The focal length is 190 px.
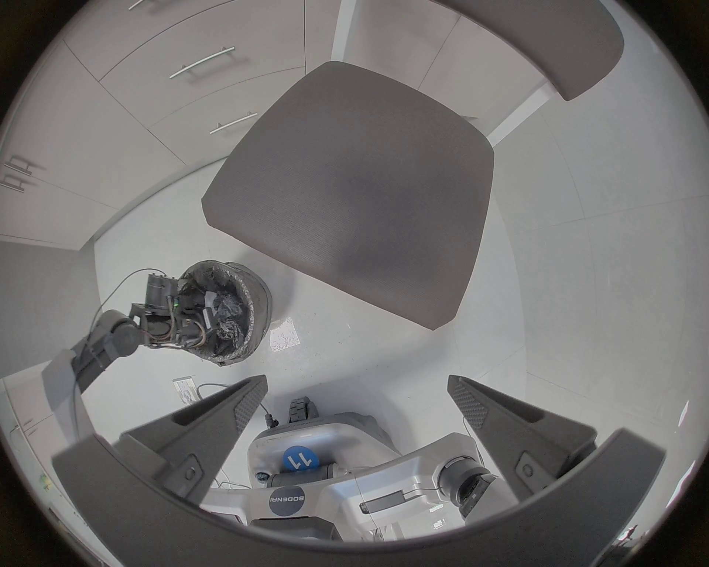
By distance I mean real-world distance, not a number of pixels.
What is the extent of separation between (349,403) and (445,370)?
16.49 inches

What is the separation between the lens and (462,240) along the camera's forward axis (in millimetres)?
235

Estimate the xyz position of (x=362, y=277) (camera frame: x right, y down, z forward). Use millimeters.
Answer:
(10, -8, 215)

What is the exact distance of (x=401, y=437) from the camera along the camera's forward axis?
0.690 metres

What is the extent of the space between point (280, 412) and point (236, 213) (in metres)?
0.732

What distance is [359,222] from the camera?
21.3 centimetres

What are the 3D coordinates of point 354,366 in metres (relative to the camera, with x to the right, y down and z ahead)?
(0.004, 0.299, 0.669)

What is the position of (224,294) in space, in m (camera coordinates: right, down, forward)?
(-0.322, 0.025, 0.422)

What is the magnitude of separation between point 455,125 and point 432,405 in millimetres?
937

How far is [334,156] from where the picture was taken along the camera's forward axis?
0.211 metres

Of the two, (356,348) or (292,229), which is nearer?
(292,229)

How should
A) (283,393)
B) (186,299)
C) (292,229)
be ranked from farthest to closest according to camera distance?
(283,393) → (186,299) → (292,229)

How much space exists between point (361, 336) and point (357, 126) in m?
0.608

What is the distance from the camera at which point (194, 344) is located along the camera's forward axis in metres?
0.370

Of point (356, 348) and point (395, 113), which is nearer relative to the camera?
point (395, 113)

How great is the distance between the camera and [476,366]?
0.741m

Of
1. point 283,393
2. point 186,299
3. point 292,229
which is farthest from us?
point 283,393

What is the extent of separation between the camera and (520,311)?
78.3cm

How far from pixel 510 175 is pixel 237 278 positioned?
43.30 inches

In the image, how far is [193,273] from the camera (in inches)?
14.50

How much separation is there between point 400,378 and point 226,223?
741 mm

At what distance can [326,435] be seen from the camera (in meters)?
0.440
